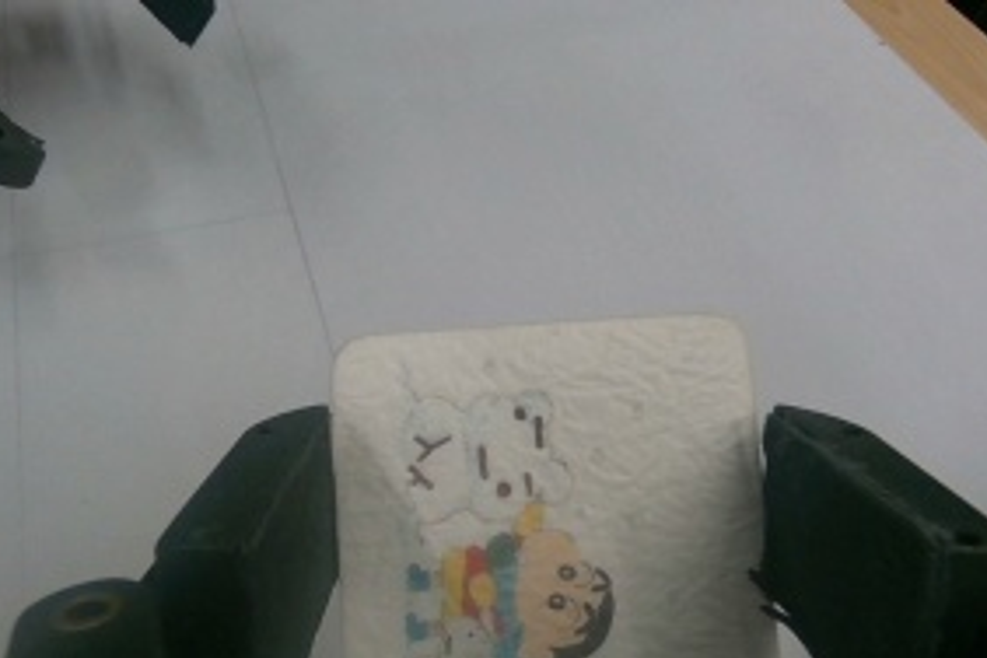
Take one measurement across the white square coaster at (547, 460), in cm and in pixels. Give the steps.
True span: about 4.9 cm
Edge pixels: (342, 552), (762, 526)
Apparent span = sqrt((762 - 342)^2 + (552 - 526)^2) = 421 px
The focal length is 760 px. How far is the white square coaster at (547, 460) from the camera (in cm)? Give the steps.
Distance = focal length * true span / apparent span = 760 * 4.9 / 421 = 8.8 cm
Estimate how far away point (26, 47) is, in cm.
30.6
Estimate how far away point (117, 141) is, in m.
0.282
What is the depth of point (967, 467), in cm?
23.6
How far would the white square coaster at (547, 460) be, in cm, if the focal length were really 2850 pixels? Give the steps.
Distance = focal length * true span / apparent span = 2850 * 4.9 / 421 = 33.2 cm
